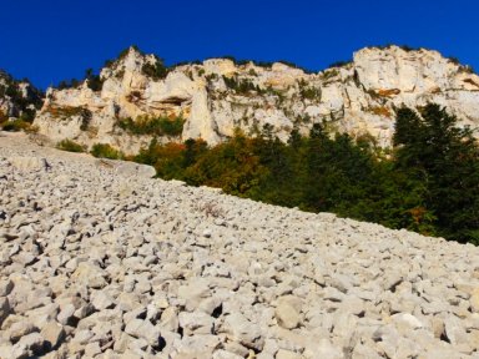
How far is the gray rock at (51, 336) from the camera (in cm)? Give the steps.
Edge pixels: (43, 326), (60, 343)
True size ~ 23.1 cm
Size in the image = sqrt((60 - 43)**2 + (343 - 326)**2) = 24 px
Focal length ~ 420 px
Distance = focal length * true size / size in the image = 420 * 23.1 / 24 = 404.2 cm
